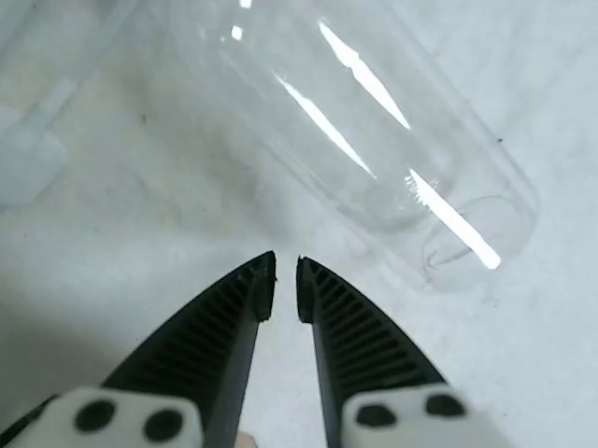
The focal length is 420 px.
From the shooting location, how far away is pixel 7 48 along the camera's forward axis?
0.401 ft

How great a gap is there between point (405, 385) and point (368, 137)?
7.5 cm

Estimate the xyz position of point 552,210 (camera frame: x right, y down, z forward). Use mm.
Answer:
(82, -5, 141)

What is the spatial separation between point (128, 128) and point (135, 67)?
19mm

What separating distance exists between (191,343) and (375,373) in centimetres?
4.0

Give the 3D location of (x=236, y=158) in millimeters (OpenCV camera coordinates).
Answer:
(-23, -21, 136)

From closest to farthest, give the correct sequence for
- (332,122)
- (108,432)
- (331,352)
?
(108,432)
(331,352)
(332,122)

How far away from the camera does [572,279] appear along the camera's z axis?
149 mm

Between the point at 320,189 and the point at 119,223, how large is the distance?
6.9 cm

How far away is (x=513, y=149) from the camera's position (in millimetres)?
134

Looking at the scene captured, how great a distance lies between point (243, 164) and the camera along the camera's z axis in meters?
0.137

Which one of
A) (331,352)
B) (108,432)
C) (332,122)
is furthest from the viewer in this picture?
(332,122)

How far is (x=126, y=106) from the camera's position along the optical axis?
5.19 inches

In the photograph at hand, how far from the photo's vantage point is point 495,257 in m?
0.145

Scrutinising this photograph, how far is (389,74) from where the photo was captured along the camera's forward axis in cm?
12.6

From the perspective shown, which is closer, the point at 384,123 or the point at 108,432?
the point at 108,432

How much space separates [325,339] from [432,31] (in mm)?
92

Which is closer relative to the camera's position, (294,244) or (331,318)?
(331,318)

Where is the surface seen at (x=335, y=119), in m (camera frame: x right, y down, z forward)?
(0.009, -0.032, 0.129)

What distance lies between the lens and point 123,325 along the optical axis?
0.152 meters

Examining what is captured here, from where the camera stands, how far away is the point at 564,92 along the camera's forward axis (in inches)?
5.11

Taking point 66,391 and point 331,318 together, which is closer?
point 331,318

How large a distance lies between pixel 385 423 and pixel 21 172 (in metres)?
0.133
